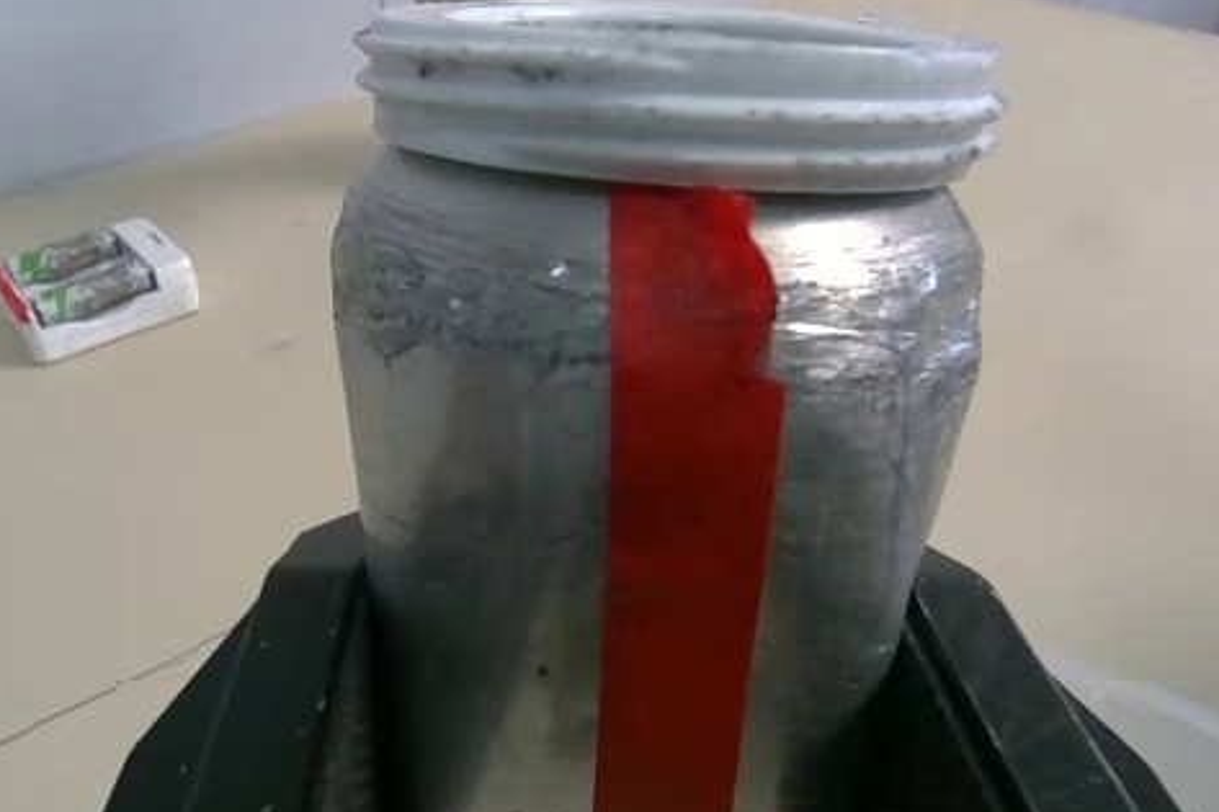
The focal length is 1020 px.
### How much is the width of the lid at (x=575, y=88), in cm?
Somewhere near 1.0 centimetres.

